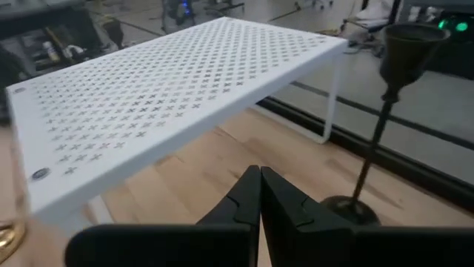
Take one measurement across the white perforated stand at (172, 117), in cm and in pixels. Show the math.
Actual size ~ 23.5 cm
Edges: (23, 165), (300, 76)
Apparent size = sqrt((300 - 23)**2 + (165 - 76)**2) = 291 px
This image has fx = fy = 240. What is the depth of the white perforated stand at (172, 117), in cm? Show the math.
Distance = focal length * actual size / apparent size = 240 * 23.5 / 291 = 19.4 cm
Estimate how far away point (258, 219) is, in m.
0.06
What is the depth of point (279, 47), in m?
0.28
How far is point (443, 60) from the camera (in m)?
2.07
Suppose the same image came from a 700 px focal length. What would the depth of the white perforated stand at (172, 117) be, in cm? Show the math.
Distance = focal length * actual size / apparent size = 700 * 23.5 / 291 = 56.5 cm
